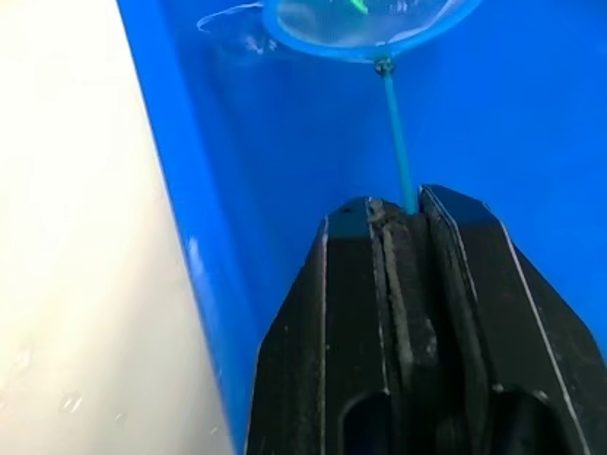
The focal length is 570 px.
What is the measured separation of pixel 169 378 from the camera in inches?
7.34

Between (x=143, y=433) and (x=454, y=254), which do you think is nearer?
(x=454, y=254)

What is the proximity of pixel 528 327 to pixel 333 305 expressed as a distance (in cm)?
2.1

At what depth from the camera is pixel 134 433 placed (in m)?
0.18

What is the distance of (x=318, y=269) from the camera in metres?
0.07

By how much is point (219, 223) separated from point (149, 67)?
2.11 inches

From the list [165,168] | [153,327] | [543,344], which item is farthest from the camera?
[153,327]

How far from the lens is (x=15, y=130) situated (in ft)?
0.80

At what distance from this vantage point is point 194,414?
0.595 ft

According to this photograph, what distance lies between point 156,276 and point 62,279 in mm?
36

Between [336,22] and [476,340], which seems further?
[336,22]

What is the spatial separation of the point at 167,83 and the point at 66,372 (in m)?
0.10

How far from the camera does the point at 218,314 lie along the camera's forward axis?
115 mm

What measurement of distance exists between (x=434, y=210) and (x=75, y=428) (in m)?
0.15

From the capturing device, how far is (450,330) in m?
0.07

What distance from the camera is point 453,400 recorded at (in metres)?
0.06

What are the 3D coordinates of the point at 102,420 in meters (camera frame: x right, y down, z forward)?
(-0.061, 0.058, 0.186)

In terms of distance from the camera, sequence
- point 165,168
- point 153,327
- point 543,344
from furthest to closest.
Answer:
point 153,327, point 165,168, point 543,344

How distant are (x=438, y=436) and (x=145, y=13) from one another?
14.2cm

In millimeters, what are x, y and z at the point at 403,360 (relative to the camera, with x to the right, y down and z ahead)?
(11, 14, 61)

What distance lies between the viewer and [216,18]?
0.704 feet

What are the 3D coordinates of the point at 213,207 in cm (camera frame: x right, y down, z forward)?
(-1.9, -0.5, 12.8)

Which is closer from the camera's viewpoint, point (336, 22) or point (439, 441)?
point (439, 441)
